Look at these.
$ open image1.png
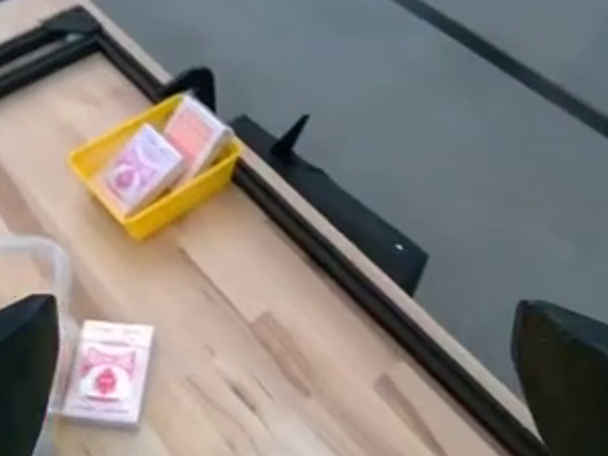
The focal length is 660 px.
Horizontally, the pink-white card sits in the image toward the left.
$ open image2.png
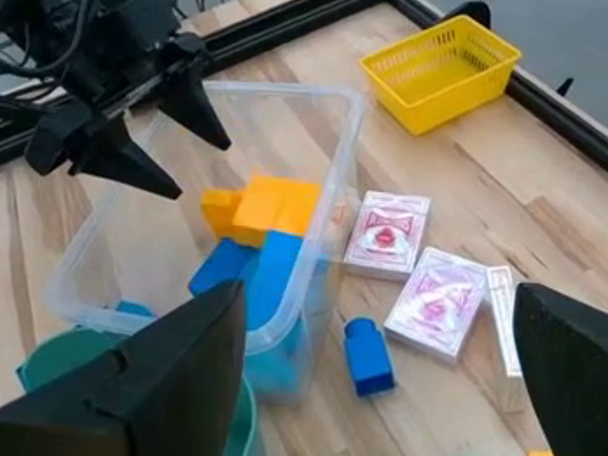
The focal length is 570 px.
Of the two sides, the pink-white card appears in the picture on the right.
